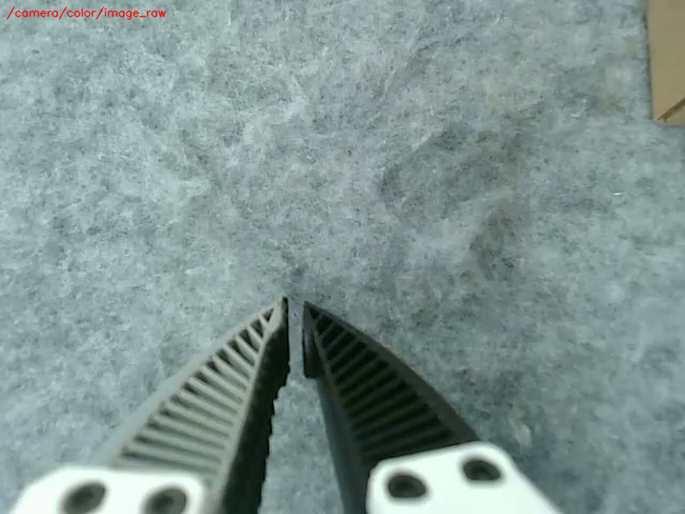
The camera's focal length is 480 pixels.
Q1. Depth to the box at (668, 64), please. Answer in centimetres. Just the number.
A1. 15.0

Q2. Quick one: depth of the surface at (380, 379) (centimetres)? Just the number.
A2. 10.0

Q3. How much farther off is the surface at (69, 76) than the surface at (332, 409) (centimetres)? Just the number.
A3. 6.3

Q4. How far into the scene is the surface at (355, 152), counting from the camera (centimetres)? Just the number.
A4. 15.1

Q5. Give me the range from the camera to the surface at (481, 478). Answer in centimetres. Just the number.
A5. 7.5

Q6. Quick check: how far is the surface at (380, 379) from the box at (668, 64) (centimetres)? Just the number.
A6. 13.6

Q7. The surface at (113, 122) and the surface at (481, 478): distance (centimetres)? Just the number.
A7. 14.6

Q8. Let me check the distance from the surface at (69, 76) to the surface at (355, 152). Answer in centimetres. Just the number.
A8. 9.8

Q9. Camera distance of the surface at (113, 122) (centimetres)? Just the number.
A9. 15.5

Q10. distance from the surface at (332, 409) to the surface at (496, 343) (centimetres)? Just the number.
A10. 6.4

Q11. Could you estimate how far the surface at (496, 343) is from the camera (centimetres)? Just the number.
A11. 13.9

